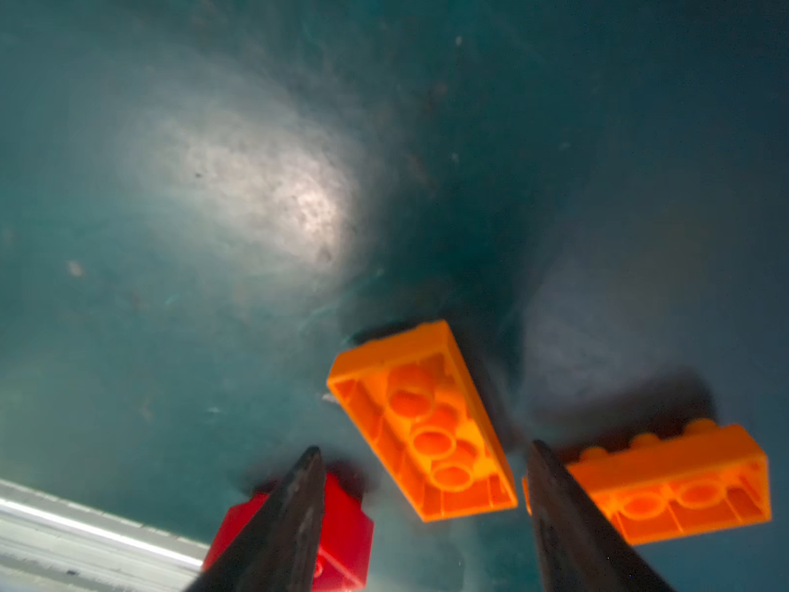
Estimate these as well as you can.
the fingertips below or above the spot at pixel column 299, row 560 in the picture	Above
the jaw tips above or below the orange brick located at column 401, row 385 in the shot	Below
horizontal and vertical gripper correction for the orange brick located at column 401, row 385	Left: 4 millimeters, up: 28 millimeters
